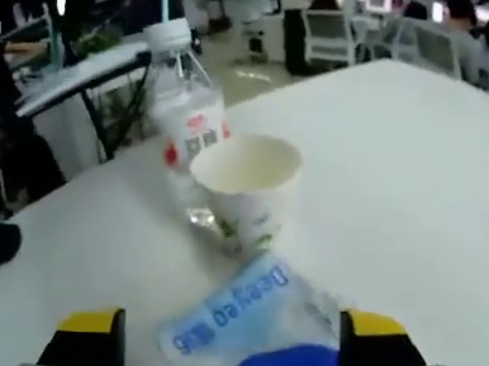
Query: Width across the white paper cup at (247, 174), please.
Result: Width-wise, the white paper cup at (247, 174) comes in at 2.6 in.
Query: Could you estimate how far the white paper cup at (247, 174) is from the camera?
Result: Measured from the camera, the white paper cup at (247, 174) is 6.9 in away.
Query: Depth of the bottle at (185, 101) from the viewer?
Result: The depth of the bottle at (185, 101) is 6.9 in.
